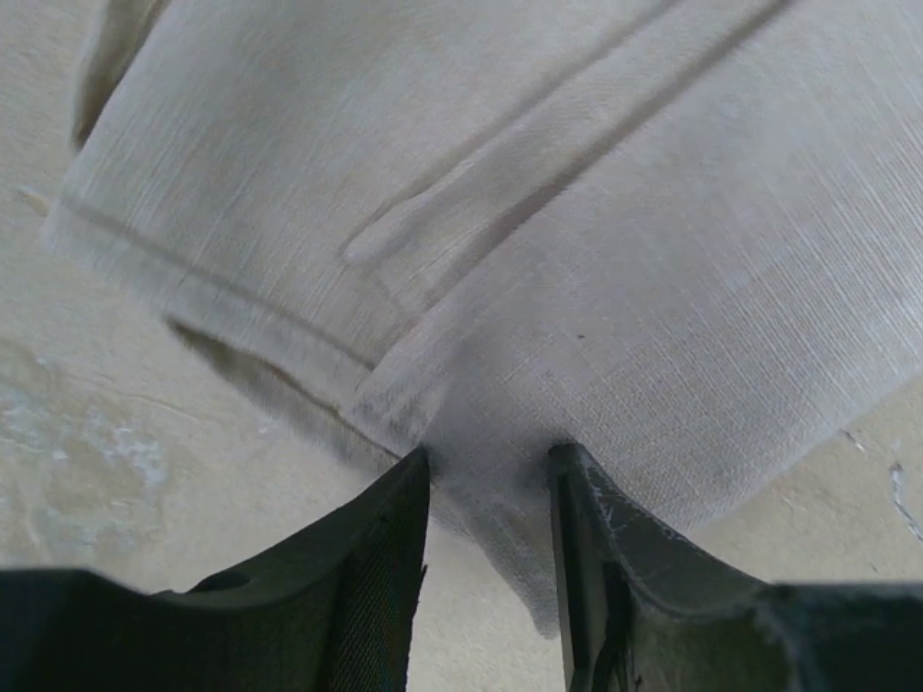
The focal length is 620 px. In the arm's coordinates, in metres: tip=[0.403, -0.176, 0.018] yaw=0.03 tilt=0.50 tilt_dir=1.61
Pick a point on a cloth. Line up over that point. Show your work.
Cloth: pixel (511, 227)
Where the gripper would land: (499, 456)
Offset right in the picture ~ 0.004 m
Offset up in the picture ~ 0.054 m
Picture right, in the arm's axes = (cos(yaw), sin(yaw)) = (cos(0.03), sin(0.03)) = (1.000, 0.030)
Picture up, in the arm's axes = (-sin(yaw), cos(yaw)) = (-0.030, 1.000)
Move = offset right * picture right + offset up * picture up = 0.004 * (1.000, 0.030) + 0.054 * (-0.030, 1.000) = (0.002, 0.054) m
Goal = tip + move = (0.403, -0.176) + (0.002, 0.054) = (0.405, -0.122) m
Distance to move = sqrt(0.002**2 + 0.054**2) = 0.054 m
Already lined up (within 0.02 m)? 0.054 >= 0.02, so no
